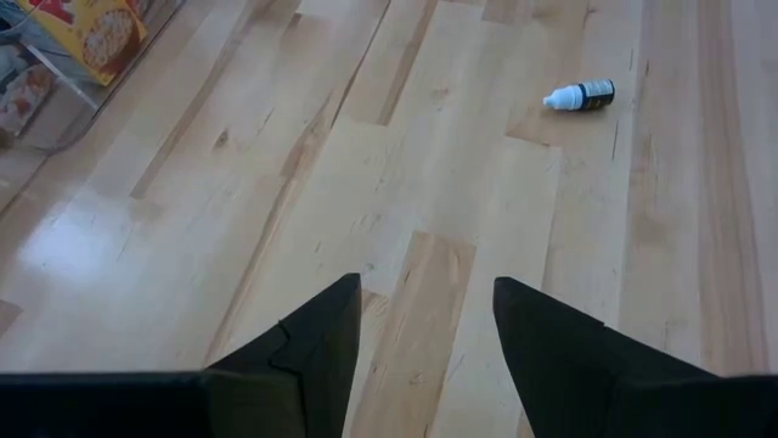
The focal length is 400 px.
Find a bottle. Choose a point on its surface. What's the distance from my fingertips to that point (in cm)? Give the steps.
Where the fingertips would meet: pixel (429, 291), depth ~ 11.0 cm
Bottle: pixel (585, 96), depth ~ 28.5 cm
Ahead = object depth - fingertip depth = 28.5 - 11.0 = 17.5 cm
Right of the fingertips ~ 13.0 cm
Down from the fingertips ~ -11.1 cm
Total distance = sqrt(ahead**2 + right**2 + down**2) = sqrt(17.5**2 + 13.0**2 + (-11.1)**2) = 24.5 cm
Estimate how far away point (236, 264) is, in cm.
26.8
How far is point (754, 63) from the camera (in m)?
0.30
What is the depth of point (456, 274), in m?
0.25
